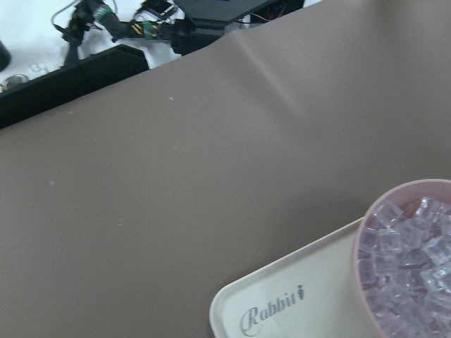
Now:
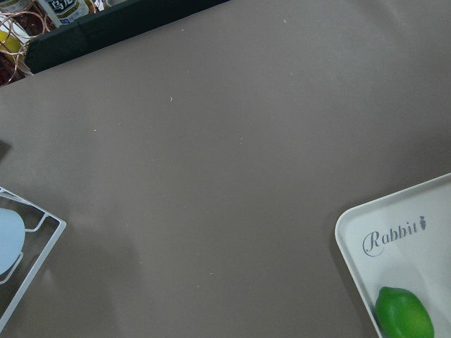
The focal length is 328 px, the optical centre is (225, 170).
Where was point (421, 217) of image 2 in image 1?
[299, 286]
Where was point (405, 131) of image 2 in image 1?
[281, 198]
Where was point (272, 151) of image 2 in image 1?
[151, 229]
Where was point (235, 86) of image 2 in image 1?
[118, 165]
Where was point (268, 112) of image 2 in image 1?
[149, 189]
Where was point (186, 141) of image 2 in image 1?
[63, 225]
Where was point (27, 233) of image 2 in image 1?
out of view
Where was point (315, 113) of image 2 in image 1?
[195, 186]
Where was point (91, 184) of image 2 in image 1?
out of view
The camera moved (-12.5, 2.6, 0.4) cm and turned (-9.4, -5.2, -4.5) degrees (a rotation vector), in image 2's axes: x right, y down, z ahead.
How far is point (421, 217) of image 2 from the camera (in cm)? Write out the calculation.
In image 1: (299, 286)
Lens distortion: small
With the camera's turn undone = (299, 286) rotated by (9.4, 5.2, 4.5) degrees = (320, 237)
Parallax in x = 320 - 421 = -101 px
Pixels from centre = 320 - 225 = 95 px
Depth = (focal length * move right - pixels from centre * move ahead) / parallax = (328 * (-12.5) - 95 * 0.4) / (-101) = (-4100 - 38) / (-101) = -4138 / (-101) = 41.0 cm
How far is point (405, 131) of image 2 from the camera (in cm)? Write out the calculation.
In image 1: (281, 198)
Lens distortion: small
With the camera's turn undone = (281, 198) rotated by (9.4, 5.2, 4.5) degrees = (312, 150)
Parallax in x = 312 - 405 = -93 px
Pixels from centre = 312 - 225 = 87 px
Depth = (focal length * move right - pixels from centre * move ahead) / parallax = (328 * (-12.5) - 87 * 0.4) / (-93) = (-4100 - 34.8) / (-93) = -4134.8 / (-93) = 44.5 cm
